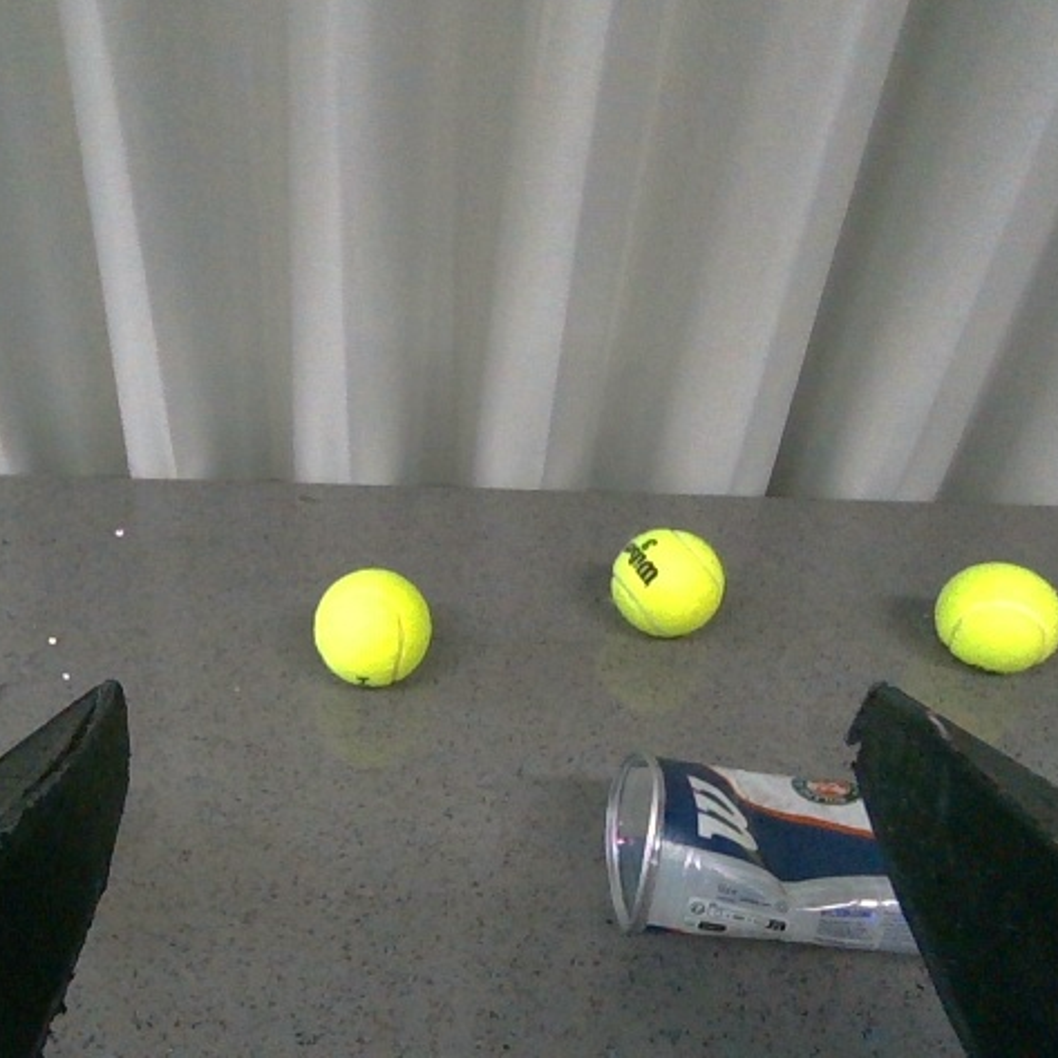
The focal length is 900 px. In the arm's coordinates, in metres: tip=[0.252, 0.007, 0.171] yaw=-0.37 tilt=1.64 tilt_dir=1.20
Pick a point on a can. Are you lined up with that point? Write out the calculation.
Can: at (763, 851)
Where the gripper would land if lowered straight down: below the image
Gap right in the image ≈ 0.147 m
Gap up in the image ≈ 0.190 m
Image right, in the arm's axes = (cos(yaw), sin(yaw)) = (cos(-0.37), sin(-0.37)) = (0.932, -0.362)
Image up, in the arm's axes = (-sin(yaw), cos(yaw)) = (0.362, 0.932)
Move = gap right × image right + gap up × image up = 0.147 × (0.932, -0.362) + 0.190 × (0.362, 0.932) = (0.206, 0.124) m
New position = tip + move = (0.252, 0.007) + (0.206, 0.124) = (0.458, 0.131) m
Length of the move = √(0.206² + 0.124²) = 0.240 m
Lined up (within 0.02 m)? 0.240 ≥ 0.02, so no
